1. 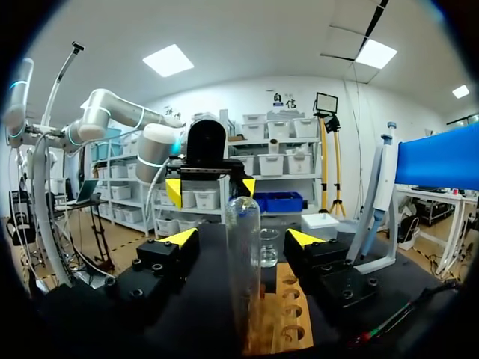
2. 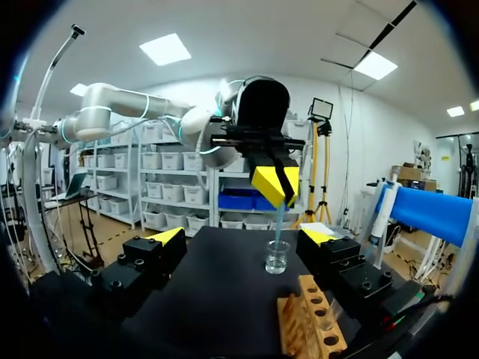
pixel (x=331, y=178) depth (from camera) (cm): 225
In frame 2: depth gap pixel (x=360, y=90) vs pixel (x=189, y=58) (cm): 39
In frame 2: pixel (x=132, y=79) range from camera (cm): 204
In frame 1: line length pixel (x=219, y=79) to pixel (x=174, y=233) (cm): 260
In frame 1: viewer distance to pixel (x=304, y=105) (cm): 219
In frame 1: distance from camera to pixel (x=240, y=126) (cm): 238
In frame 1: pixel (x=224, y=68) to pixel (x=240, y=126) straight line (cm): 100
